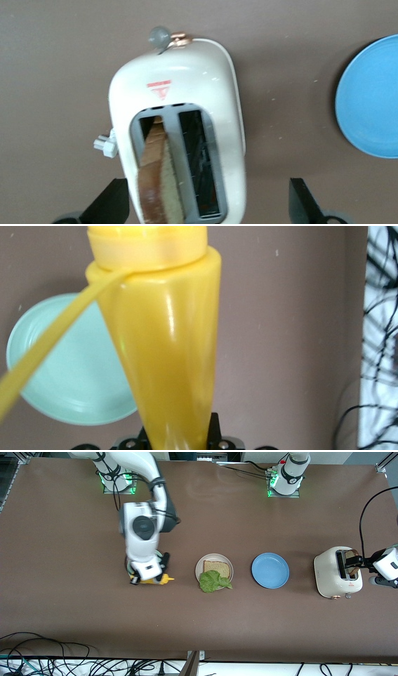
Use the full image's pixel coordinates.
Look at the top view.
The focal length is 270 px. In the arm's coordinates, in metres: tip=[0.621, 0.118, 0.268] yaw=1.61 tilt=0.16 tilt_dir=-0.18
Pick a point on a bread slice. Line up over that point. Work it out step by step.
Bread slice: at (158, 187)
Going straight down, the gripper lands at: (220, 115)
Gap right in the image: about -0.052 m
Gap up in the image: about -0.045 m
Image right, in the arm's axes = (cos(yaw), sin(yaw)) = (cos(1.61), sin(1.61)) = (-0.039, 0.999)
Image up, in the arm's axes = (-sin(yaw), cos(yaw)) = (-0.999, -0.039)
Move = gap right * image right + gap up * image up = -0.052 * (-0.039, 0.999) + (-0.045) * (-0.999, -0.039) = (0.047, -0.050) m
New position = tip + move = (0.621, 0.118) + (0.047, -0.050) = (0.668, 0.068) m
Distance to move = sqrt(0.047^2 + (-0.050)^2) = 0.069 m
Lined up to begin with (within 0.02 m)? 0.069 >= 0.02, so no
